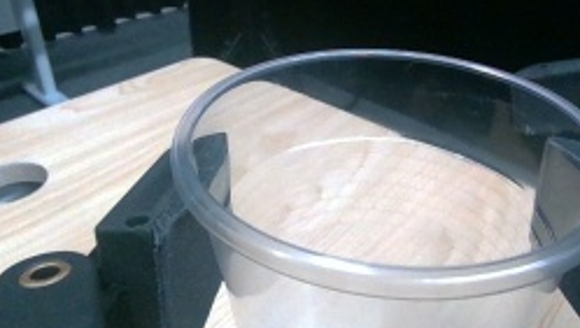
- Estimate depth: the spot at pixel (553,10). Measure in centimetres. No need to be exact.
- about 86 cm
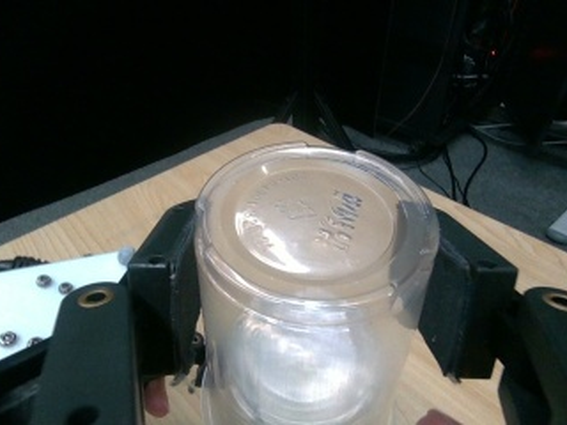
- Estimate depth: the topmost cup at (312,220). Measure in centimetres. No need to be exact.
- about 8 cm
